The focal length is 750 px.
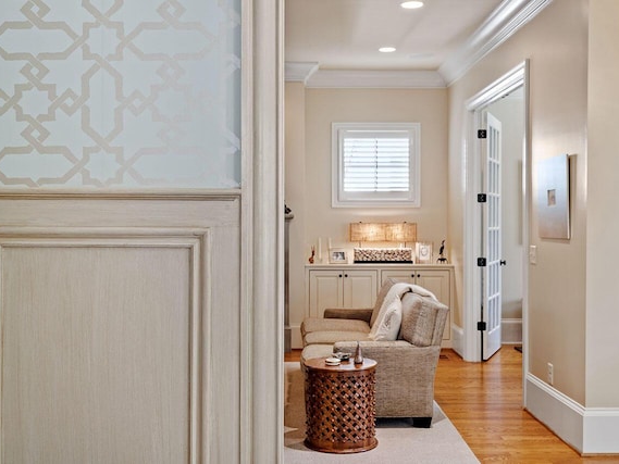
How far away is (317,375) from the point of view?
13.9 feet

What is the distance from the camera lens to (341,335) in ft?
18.5

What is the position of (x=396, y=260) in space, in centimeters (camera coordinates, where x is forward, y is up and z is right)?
(772, -29, 89)

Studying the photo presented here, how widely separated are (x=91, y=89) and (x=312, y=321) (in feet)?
15.2

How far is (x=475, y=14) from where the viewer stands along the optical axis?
18.6 ft

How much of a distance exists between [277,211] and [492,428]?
3373 mm

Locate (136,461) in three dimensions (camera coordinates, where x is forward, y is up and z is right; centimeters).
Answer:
(189, -58, -44)

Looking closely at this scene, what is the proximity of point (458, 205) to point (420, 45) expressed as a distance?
67.1 inches

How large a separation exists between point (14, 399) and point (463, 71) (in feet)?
19.8

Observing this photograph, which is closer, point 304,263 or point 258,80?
point 258,80

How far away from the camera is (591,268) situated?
13.6 feet

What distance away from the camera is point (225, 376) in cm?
187

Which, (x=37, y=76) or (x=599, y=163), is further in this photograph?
(x=599, y=163)

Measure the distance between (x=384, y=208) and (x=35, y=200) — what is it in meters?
6.32

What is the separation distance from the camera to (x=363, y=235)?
7.89 meters

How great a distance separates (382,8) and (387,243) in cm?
306

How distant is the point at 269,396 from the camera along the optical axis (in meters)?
1.88

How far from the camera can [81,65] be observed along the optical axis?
187cm

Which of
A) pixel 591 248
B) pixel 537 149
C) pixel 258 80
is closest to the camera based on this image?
pixel 258 80

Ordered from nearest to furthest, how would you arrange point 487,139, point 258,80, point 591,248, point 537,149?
point 258,80, point 591,248, point 537,149, point 487,139

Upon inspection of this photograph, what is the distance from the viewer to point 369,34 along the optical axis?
247 inches

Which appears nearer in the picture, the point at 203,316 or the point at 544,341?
the point at 203,316

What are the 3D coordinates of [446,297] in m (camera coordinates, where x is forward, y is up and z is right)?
(7.62, -0.66, 1.39)
